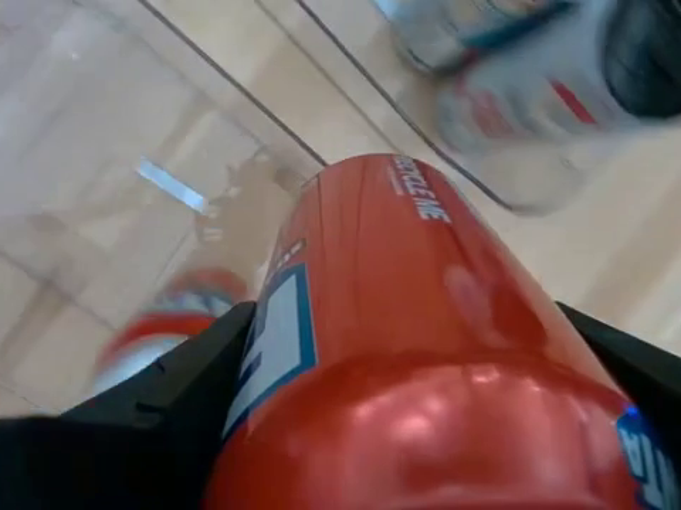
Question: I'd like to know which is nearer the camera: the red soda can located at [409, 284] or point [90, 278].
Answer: the red soda can located at [409, 284]

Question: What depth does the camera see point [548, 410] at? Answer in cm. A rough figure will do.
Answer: approximately 6 cm

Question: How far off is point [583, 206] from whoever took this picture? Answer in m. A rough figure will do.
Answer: approximately 0.34 m

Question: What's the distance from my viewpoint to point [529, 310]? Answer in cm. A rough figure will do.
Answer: approximately 8 cm

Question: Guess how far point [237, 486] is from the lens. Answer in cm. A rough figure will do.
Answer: approximately 6 cm

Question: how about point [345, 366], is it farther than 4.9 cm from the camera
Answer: yes

